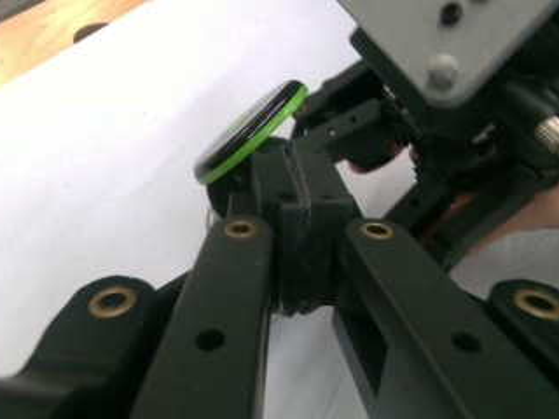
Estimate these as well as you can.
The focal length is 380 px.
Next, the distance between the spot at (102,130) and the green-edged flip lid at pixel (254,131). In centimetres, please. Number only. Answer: 17.7
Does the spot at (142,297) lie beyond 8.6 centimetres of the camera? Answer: no
